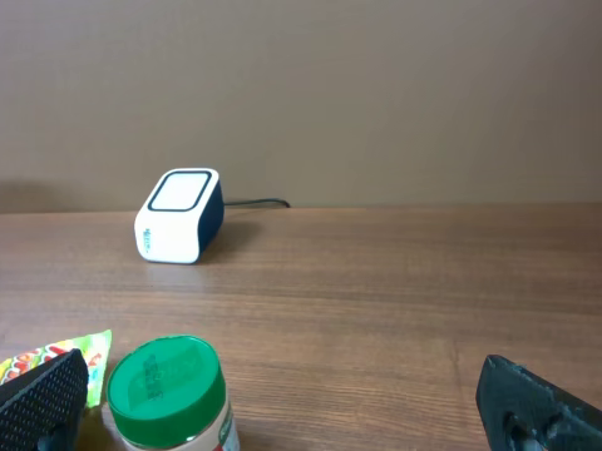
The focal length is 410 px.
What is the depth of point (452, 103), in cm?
54.1
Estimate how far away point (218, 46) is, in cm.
55.9
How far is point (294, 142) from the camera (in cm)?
60.5
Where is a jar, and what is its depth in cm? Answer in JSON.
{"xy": [167, 388], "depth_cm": 22.4}
